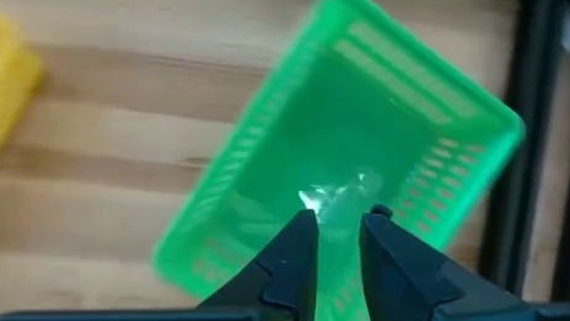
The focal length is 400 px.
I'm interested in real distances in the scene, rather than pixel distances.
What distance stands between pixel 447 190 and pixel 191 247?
14.3 cm

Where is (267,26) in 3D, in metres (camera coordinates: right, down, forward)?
(-0.010, -0.075, 0.223)

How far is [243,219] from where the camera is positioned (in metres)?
0.229

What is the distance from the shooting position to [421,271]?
0.225 feet

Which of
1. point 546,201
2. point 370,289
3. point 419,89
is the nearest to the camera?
point 370,289

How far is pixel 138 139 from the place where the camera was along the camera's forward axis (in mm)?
224

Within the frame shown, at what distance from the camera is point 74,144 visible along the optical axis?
0.731 ft

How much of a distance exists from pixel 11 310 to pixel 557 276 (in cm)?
31.9

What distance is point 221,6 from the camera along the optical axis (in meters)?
0.221

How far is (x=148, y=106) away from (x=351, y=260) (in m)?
0.145

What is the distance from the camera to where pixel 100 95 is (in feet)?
0.727

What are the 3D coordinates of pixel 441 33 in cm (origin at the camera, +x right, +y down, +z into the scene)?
(9.2, -7.4, 22.7)

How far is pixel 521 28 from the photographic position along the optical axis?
0.743 ft

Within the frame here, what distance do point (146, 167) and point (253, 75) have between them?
0.079 meters

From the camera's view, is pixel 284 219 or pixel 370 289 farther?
pixel 284 219

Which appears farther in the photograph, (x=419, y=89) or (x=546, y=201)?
(x=546, y=201)

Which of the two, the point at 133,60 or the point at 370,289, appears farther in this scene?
the point at 133,60

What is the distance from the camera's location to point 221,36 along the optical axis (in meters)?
0.222

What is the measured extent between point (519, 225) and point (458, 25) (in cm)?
12.3

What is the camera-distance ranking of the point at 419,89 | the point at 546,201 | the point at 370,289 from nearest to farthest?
the point at 370,289 < the point at 419,89 < the point at 546,201

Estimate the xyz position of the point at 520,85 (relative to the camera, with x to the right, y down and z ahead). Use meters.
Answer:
(0.138, -0.044, 0.225)

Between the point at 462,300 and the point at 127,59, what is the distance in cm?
21.2

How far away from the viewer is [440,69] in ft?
0.587
